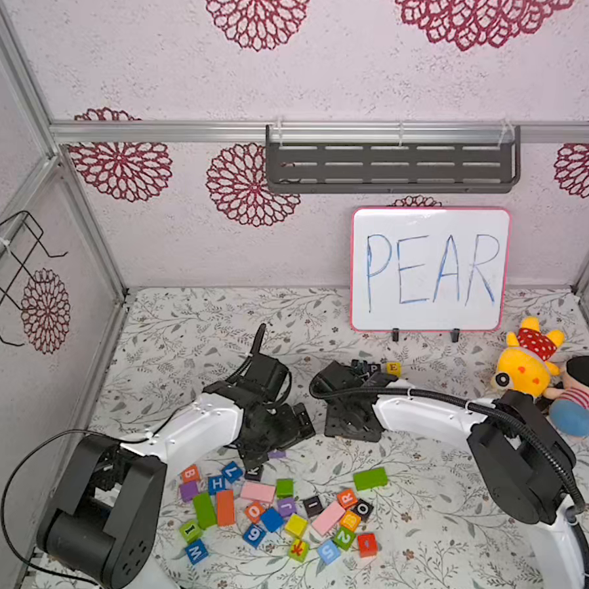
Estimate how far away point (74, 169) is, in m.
1.016
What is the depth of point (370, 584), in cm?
80.8
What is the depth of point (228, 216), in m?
1.121
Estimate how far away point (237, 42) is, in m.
0.842
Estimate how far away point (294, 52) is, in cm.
84.9
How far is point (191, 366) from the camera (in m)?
1.085
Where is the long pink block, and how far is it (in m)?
(330, 515), 0.878 m
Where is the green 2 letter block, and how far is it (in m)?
(344, 538), 0.840 m
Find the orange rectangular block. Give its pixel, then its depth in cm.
(225, 498), 89.3 cm
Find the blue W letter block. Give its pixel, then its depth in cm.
(196, 551), 82.3 cm
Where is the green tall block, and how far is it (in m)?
(204, 507), 0.878 m
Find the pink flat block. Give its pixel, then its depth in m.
(262, 491), 0.911 m
